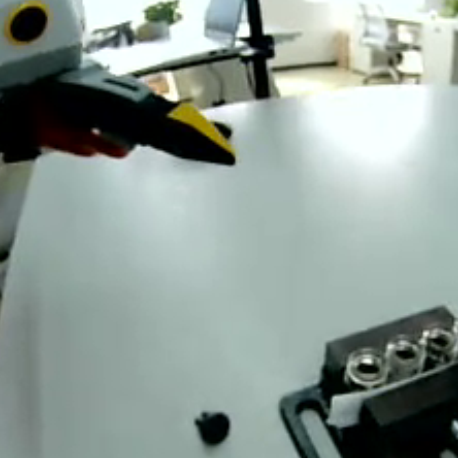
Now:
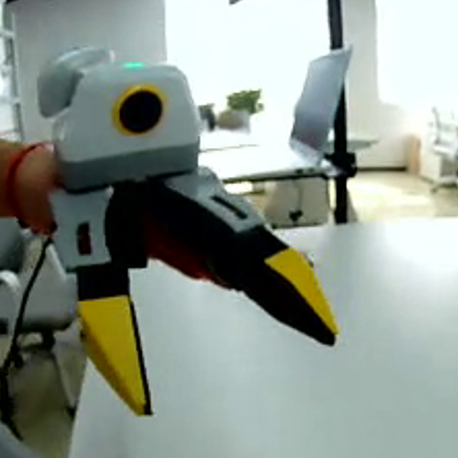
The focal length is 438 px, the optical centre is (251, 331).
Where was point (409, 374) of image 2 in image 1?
[338, 213]
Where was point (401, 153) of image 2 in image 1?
[329, 49]
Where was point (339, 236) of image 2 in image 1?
[260, 109]
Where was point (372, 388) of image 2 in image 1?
[300, 228]
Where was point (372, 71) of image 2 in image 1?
out of view
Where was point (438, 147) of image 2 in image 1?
[367, 39]
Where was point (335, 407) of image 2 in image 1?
[262, 248]
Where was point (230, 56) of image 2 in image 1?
out of view
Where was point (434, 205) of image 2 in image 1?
[368, 95]
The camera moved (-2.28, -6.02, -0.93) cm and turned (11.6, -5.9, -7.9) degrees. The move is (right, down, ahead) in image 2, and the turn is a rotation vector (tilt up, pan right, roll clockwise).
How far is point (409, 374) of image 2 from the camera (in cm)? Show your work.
Same point in image 1: (338, 213)
Lens distortion: too large to triangulate
Estimated depth: about 42.4 cm
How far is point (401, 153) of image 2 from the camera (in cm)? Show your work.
Same point in image 1: (329, 49)
Lens distortion: too large to triangulate
Estimated depth: about 452.6 cm
